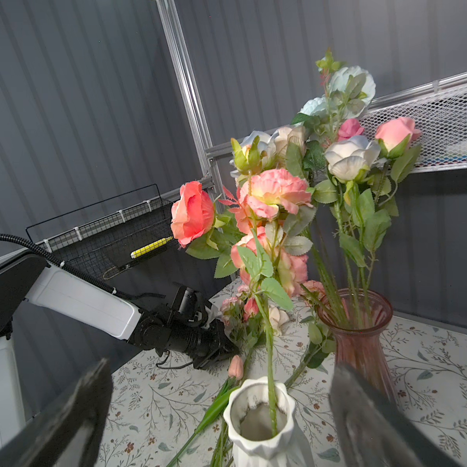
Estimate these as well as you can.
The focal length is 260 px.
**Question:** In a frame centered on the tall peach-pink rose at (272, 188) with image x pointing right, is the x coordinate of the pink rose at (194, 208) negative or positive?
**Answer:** negative

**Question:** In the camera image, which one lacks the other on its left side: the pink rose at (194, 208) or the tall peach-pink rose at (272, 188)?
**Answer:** the pink rose

